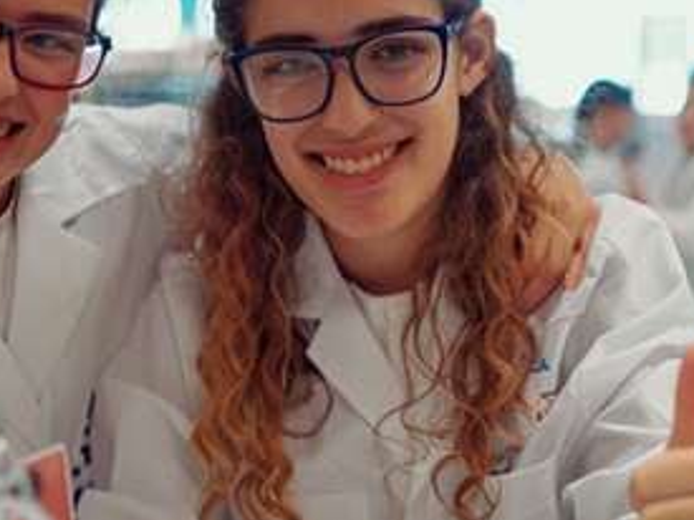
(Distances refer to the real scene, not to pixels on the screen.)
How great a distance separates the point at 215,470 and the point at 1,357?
214mm

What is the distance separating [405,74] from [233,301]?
0.79 feet

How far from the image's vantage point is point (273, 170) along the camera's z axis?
5.50ft

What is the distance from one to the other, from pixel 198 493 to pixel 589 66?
6.75 metres

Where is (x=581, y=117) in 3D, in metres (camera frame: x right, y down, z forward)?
(0.31, -0.19, 2.59)

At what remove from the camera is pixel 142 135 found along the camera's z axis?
186cm

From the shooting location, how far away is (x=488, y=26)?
1671 millimetres

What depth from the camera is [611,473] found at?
1.53 meters

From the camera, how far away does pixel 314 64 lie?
153 centimetres

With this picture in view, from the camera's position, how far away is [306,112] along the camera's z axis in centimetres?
153

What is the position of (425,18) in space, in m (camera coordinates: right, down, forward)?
(0.06, -0.19, 1.56)

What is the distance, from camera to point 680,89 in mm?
7333

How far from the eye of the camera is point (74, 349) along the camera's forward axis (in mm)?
1672

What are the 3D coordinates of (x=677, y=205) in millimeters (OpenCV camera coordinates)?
(1144, -186, 6718)

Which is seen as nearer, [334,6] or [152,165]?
[334,6]

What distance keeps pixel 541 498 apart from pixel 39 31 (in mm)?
576

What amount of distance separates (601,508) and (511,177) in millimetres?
311

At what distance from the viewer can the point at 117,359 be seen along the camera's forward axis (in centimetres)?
167

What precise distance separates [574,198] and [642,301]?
135mm
